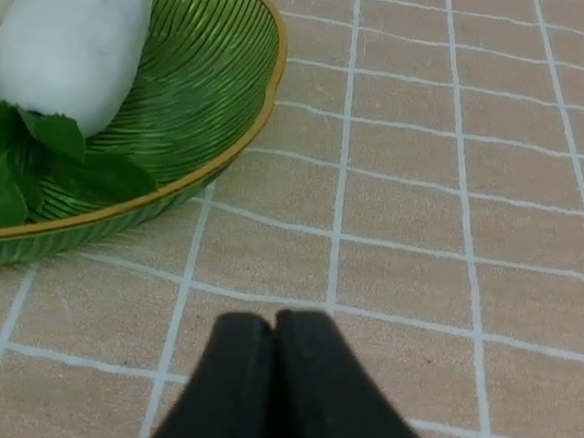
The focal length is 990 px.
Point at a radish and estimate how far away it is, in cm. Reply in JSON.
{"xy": [71, 37], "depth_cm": 35.4}
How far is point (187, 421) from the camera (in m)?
0.09
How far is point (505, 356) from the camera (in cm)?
31.9
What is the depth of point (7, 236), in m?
0.28
